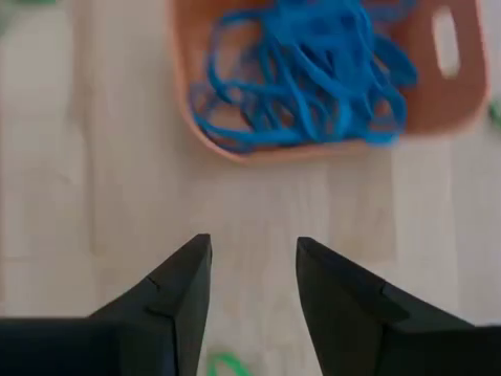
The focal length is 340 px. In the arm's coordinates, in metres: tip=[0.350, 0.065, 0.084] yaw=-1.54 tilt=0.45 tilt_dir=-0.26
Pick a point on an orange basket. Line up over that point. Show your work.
Orange basket: pixel (448, 98)
Spot straight below the gripper: (221, 232)
Error right in the picture ≈ 0.119 m
Error up in the picture ≈ 0.073 m
Picture right, in the arm's axes = (cos(yaw), sin(yaw)) = (cos(-1.54), sin(-1.54)) = (0.031, -1.000)
Picture up, in the arm's axes = (-sin(yaw), cos(yaw)) = (1.000, 0.031)
Move = error right × picture right + error up × picture up = 0.119 × (0.031, -1.000) + 0.073 × (1.000, 0.031) = (0.077, -0.117) m
Goal = tip + move = (0.350, 0.065) + (0.077, -0.117) = (0.427, -0.052) m
Length of the move = √(0.077² + (-0.117)²) = 0.140 m
Lined up already (within 0.02 m)? 0.140 ≥ 0.02, so no
